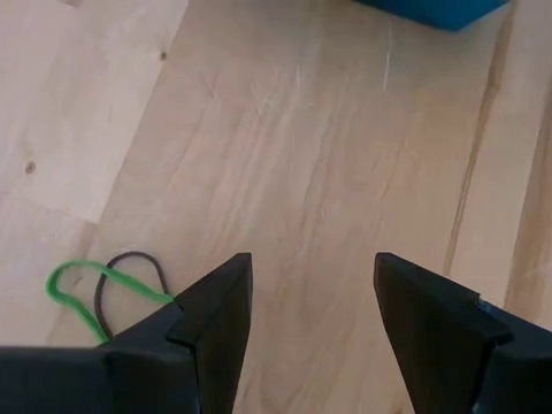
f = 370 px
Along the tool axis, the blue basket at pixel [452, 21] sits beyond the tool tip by 15.3 cm.
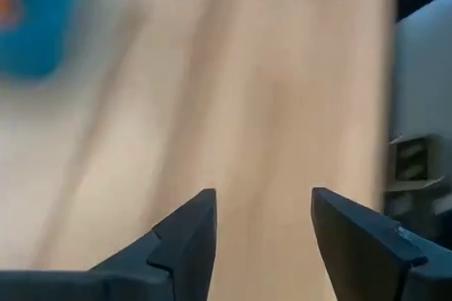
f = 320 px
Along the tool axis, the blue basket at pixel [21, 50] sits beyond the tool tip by 5.9 cm.
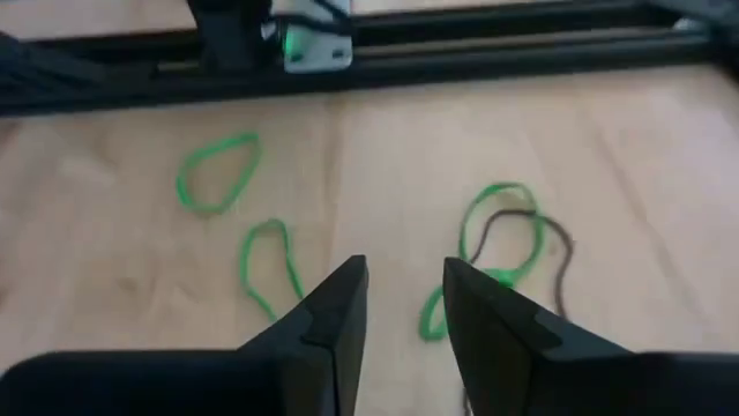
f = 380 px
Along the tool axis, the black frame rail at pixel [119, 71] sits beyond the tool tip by 19.7 cm.
